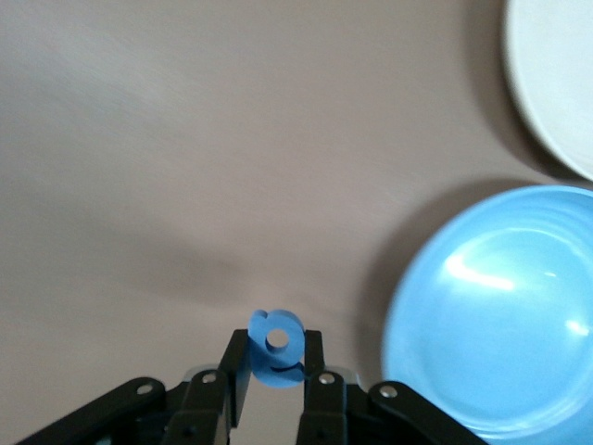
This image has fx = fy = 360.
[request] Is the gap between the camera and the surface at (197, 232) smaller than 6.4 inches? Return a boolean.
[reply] false
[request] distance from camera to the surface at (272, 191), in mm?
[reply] ~221 millimeters
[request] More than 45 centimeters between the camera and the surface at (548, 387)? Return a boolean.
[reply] false
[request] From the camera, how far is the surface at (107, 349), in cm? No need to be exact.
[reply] ~22 centimeters
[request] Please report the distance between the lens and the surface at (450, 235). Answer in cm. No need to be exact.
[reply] ~21 centimeters
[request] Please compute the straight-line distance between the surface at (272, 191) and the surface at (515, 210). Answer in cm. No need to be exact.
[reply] ~15 centimeters
